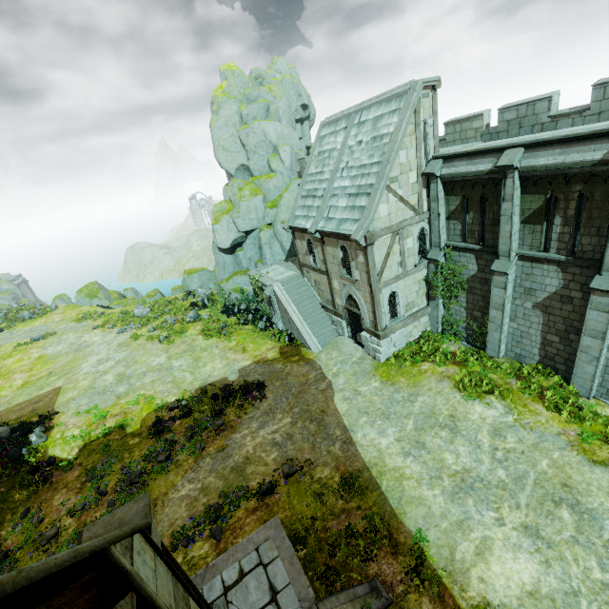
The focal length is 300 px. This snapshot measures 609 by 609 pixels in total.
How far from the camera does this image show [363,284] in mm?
16875

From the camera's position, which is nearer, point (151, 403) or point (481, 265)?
point (481, 265)

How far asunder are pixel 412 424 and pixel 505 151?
39.7 ft

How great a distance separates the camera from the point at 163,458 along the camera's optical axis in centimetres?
1483

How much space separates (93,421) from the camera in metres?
17.7

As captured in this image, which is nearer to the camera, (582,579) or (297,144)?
(582,579)

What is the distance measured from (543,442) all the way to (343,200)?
1393 cm

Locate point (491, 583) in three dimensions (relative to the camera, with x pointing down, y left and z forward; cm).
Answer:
(761, -509, 830)

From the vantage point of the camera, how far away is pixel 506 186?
41.5 feet

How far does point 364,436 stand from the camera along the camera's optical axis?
13.7 m

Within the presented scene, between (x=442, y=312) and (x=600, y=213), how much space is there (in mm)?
8720

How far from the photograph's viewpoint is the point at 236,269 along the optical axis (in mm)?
30734

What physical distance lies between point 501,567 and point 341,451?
20.6 feet

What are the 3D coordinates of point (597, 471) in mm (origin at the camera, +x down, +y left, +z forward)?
(5480, -9602, 9992)

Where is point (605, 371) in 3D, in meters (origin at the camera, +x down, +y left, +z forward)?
(2.68, -12.02, 12.15)

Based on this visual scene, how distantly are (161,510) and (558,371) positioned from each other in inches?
719

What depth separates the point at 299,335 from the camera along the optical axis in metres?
21.6

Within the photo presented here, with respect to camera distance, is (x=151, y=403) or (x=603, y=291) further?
(x=151, y=403)

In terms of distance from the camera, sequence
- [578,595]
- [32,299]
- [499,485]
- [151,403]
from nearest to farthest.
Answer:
[578,595] < [499,485] < [151,403] < [32,299]

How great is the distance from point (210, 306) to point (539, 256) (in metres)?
25.1

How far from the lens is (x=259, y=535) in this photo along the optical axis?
985 cm

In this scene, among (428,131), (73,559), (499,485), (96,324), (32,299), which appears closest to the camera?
(73,559)

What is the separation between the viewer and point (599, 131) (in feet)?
32.3
